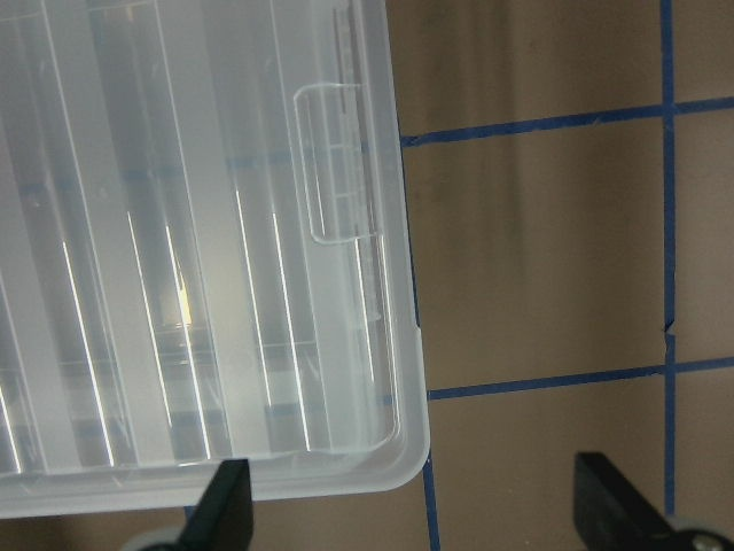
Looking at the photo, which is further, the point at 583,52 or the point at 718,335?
the point at 718,335

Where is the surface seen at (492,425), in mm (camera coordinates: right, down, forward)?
(120, 146, 520)

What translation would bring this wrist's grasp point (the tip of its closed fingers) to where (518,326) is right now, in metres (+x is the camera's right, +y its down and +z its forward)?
(0.128, -0.010, 0.339)

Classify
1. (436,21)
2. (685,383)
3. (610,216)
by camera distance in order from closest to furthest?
1. (436,21)
2. (610,216)
3. (685,383)

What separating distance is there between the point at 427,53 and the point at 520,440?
0.370 m

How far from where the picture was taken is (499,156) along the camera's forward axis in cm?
46.7

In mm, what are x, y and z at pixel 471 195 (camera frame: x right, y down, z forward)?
(91, -71, 474)

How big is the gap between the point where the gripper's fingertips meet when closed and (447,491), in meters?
0.413

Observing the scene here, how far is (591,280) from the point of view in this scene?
1.604 ft

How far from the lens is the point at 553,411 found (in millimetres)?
516

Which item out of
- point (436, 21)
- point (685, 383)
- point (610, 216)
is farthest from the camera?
point (685, 383)

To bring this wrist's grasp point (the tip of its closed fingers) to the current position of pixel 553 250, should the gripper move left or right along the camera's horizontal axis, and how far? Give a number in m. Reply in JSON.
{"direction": "right", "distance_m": 0.155}

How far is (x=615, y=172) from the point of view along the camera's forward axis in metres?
0.469

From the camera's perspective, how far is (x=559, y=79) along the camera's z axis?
1.490ft

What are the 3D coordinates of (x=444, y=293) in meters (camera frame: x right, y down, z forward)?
(0.069, 0.016, 0.493)

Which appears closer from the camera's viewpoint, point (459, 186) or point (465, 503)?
point (459, 186)

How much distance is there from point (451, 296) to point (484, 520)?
238 millimetres

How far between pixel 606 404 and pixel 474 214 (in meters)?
0.227

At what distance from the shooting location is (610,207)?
47.5cm

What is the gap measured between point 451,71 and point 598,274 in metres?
0.225

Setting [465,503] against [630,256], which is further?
[465,503]

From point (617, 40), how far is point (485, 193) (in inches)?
6.51

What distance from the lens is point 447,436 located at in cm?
52.3

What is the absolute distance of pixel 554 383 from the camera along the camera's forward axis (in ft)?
1.674

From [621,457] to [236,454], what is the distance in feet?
1.220

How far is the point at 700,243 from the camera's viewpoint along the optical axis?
1.579 ft

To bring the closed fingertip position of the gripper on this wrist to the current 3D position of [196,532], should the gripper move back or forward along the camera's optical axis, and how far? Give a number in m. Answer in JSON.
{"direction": "back", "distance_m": 0.049}
